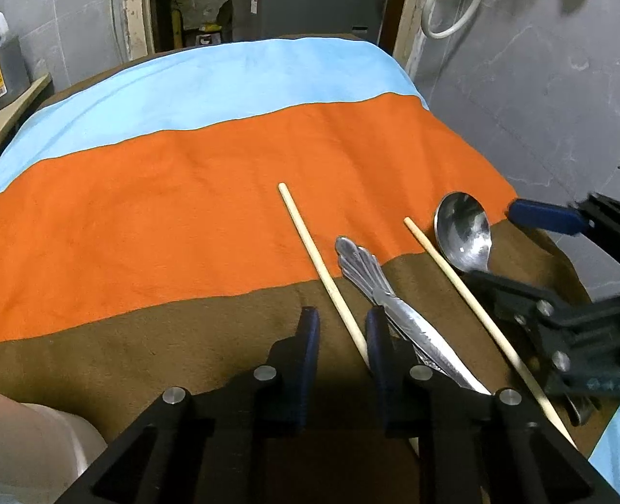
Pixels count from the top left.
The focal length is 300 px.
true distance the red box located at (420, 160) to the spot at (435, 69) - Red box not visible.
wooden chopstick in view - Yes.
the large steel spoon z-depth - 14.3cm.
point-to-point distance the spot at (178, 162)–the cloth located at (167, 184) - 2.2cm.
foreground pick, the spot at (485, 325) vs the spot at (97, 197) - The spot at (485, 325).
